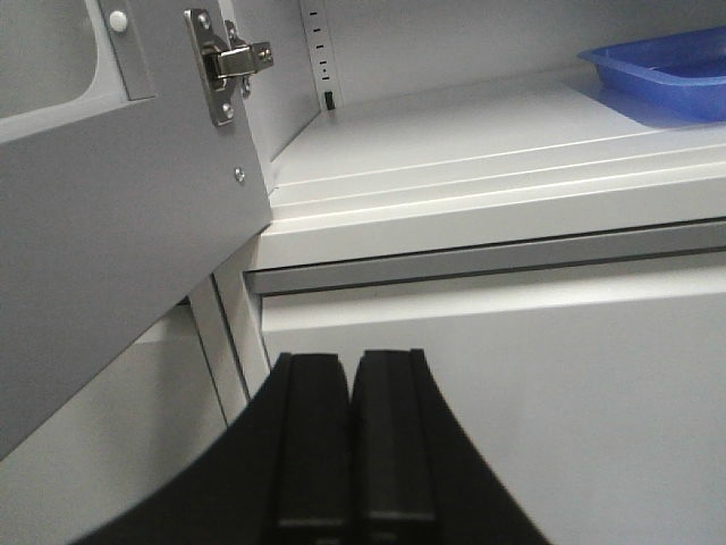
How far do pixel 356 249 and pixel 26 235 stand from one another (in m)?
0.20

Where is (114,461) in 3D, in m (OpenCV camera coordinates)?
(-0.183, 0.166, 0.439)

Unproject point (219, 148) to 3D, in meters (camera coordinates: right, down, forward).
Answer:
(-0.071, -0.054, 0.307)

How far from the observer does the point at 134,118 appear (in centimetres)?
24.1

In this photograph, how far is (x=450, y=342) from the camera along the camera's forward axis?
359mm

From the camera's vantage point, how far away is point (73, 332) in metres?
0.20

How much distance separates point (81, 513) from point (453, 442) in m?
0.49

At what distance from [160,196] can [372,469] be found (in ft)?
0.67

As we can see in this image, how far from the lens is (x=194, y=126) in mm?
284

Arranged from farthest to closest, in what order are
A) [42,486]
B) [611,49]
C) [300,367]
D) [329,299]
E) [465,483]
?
[611,49]
[42,486]
[329,299]
[300,367]
[465,483]

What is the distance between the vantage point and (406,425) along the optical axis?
0.296ft

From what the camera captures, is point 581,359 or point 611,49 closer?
point 581,359

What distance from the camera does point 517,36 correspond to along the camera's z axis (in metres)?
0.70

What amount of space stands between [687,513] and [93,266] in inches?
15.99

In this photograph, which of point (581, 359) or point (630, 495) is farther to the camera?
point (630, 495)

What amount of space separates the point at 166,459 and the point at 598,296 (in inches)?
13.00

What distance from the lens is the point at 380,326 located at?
0.36m

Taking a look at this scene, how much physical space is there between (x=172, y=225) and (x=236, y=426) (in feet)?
0.63

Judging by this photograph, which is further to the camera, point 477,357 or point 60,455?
point 60,455

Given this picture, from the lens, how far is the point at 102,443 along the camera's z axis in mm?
434

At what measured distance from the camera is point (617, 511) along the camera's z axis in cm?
38.9

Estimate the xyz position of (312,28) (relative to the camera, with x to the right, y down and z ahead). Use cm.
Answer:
(-4.8, -28.1, 72.1)

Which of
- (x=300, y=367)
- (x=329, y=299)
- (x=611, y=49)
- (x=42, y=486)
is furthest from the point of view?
(x=611, y=49)
